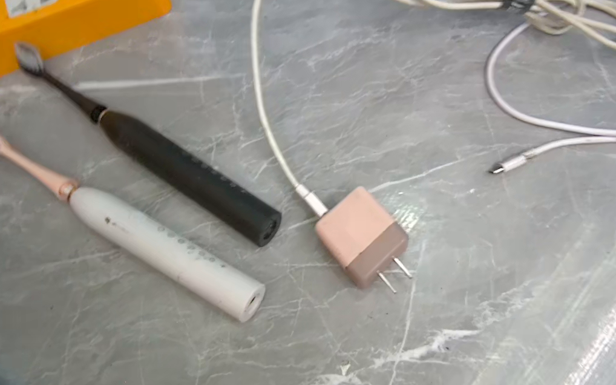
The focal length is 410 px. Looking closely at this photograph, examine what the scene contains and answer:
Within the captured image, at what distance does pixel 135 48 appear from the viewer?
0.341 metres

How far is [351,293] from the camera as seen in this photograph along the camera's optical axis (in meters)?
0.256

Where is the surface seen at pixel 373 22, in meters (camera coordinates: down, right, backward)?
(-0.118, 0.051, -0.316)

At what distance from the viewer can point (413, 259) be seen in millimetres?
255

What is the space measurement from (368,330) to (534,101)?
0.191 meters

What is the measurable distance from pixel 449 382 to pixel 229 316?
144 millimetres

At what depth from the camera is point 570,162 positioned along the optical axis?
25.7 cm

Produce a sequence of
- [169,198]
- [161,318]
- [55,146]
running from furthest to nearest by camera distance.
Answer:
[55,146] > [169,198] > [161,318]

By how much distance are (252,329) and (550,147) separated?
23.0 cm

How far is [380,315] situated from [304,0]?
0.750ft

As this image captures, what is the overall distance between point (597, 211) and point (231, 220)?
0.240 m

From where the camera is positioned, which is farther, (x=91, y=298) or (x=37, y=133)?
(x=37, y=133)

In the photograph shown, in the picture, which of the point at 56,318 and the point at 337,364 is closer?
the point at 337,364

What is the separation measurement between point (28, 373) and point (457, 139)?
12.15 inches

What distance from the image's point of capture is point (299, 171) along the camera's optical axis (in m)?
0.289

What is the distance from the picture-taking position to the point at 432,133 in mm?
280

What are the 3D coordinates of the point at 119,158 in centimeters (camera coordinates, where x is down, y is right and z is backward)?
(-1.9, -12.6, -31.3)

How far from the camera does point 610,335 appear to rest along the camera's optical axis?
21.9cm

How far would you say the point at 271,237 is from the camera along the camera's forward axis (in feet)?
0.877

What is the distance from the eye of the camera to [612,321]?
0.221 m

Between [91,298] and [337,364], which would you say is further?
[91,298]

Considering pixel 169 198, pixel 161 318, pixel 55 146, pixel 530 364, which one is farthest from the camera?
pixel 55 146

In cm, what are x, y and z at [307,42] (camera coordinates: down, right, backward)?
(-10.2, 0.3, -31.9)
